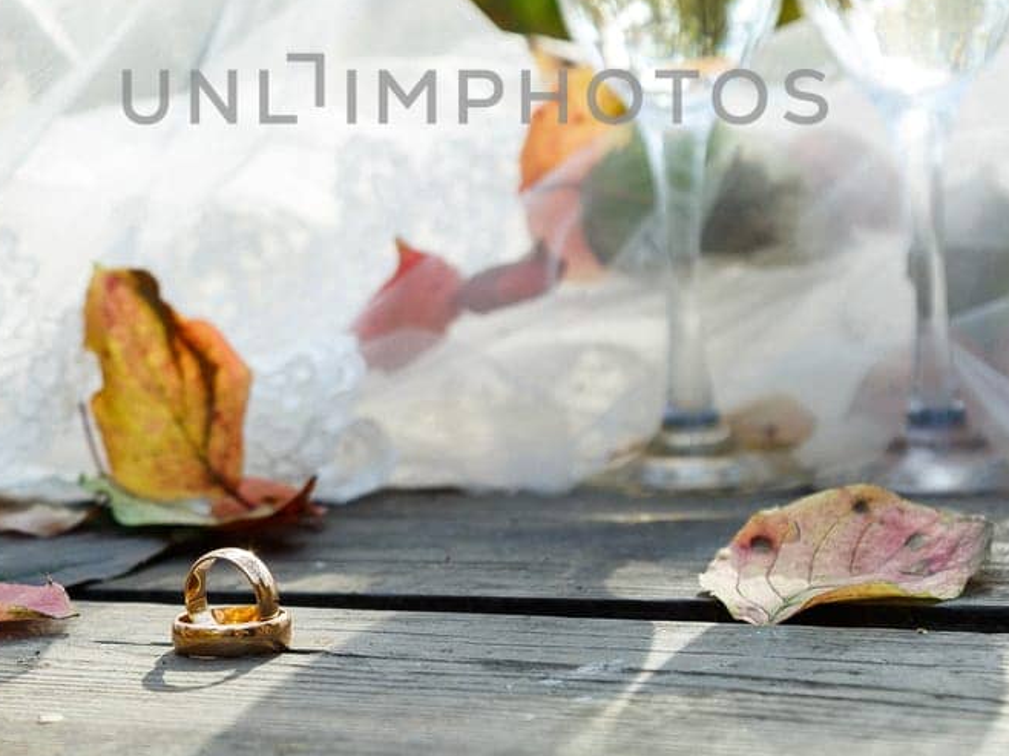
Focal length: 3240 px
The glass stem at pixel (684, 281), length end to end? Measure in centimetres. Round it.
8cm
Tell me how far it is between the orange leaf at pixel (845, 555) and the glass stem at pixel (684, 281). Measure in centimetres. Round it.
15cm
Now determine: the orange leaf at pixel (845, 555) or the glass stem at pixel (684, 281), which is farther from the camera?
The glass stem
